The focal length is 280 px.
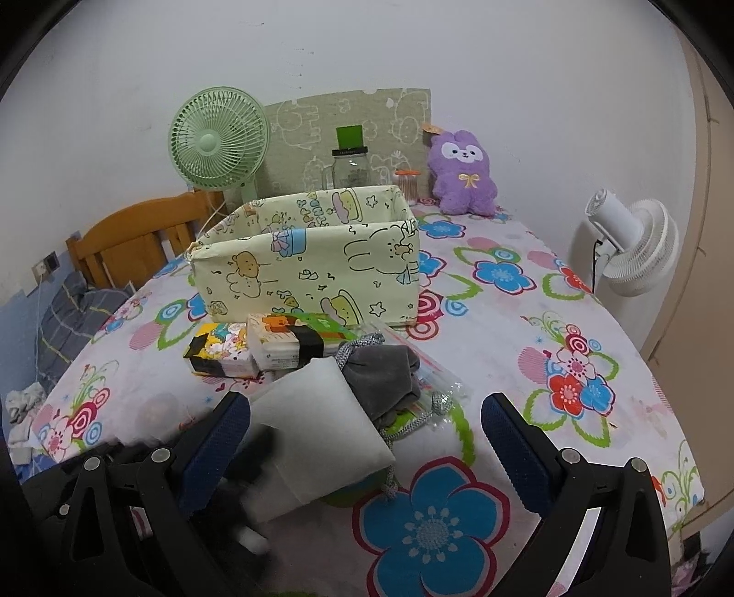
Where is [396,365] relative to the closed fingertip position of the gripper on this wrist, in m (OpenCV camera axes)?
(0.017, -0.008, 0.026)

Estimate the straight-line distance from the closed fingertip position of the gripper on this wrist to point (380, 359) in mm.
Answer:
31

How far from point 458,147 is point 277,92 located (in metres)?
0.448

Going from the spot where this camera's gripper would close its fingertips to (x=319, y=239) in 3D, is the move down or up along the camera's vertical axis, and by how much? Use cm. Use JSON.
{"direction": "up", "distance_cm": 9.1}

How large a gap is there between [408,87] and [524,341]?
607 millimetres

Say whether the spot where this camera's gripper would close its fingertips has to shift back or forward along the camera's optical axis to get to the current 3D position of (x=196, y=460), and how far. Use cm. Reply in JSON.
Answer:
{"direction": "back", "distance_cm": 6.6}

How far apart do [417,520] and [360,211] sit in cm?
31.6

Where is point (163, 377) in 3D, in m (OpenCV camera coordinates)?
(-0.195, 0.061, 0.219)

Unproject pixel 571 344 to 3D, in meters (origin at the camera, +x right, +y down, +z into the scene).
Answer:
(0.190, 0.027, 0.209)

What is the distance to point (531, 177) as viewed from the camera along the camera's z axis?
0.574 metres

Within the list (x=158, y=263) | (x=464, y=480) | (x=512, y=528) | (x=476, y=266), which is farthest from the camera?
(x=158, y=263)

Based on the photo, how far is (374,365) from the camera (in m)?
0.156

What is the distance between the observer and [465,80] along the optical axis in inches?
17.98

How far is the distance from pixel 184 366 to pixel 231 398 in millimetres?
184

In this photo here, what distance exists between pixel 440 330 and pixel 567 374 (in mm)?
120

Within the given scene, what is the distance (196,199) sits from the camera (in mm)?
627

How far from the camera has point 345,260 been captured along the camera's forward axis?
212 mm

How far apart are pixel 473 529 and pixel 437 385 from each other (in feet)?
0.344

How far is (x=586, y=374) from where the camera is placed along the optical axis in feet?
0.587

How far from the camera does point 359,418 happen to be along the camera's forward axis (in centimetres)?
13.0

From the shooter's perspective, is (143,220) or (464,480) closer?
(464,480)

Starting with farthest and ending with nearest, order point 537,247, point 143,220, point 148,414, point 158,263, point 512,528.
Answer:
point 158,263 → point 143,220 → point 537,247 → point 148,414 → point 512,528

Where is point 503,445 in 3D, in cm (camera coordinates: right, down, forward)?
(5.0, 4.8, 8.6)

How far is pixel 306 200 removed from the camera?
0.322 meters

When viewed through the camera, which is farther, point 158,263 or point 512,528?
point 158,263

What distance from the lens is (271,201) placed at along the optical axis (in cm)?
32.1

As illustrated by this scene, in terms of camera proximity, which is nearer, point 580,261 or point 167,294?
point 167,294
